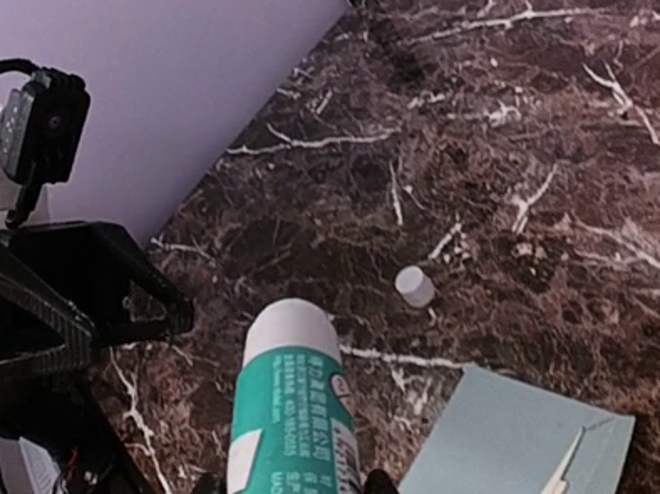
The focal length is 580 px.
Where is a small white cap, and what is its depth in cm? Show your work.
Position in the image: (411, 287)
Opposite edges: (399, 271), (430, 302)
Size in the image = sqrt((430 - 399)^2 + (302 - 271)^2) = 44 px
True size ≈ 3.3 cm
Depth = focal length * true size / size in the image = 580 * 3.3 / 44 = 43.5 cm
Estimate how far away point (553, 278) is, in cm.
36.7
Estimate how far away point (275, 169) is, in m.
0.682
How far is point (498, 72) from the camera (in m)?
0.546
